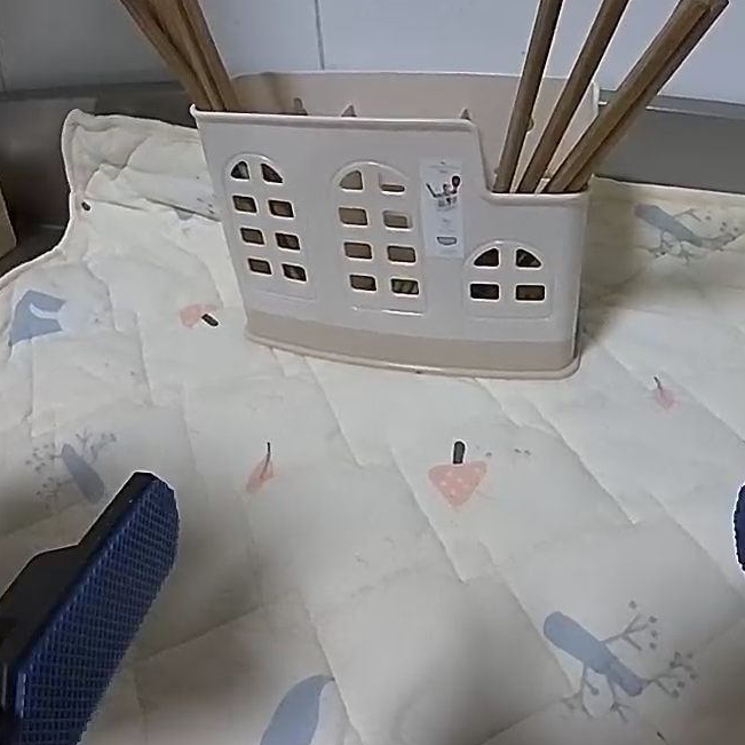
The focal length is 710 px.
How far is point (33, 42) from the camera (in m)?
0.497
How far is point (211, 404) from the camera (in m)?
0.356
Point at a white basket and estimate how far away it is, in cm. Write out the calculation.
Location: (361, 255)
Edges: (388, 365), (391, 74)
Apparent size = sqrt((391 - 388)^2 + (365 - 74)^2) = 291 px
True size ≈ 15.5 cm
Depth = focal length * true size / apparent size = 710 * 15.5 / 291 = 37.8 cm
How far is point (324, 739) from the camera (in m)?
0.205
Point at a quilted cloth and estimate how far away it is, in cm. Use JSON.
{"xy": [456, 705], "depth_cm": 21.7}
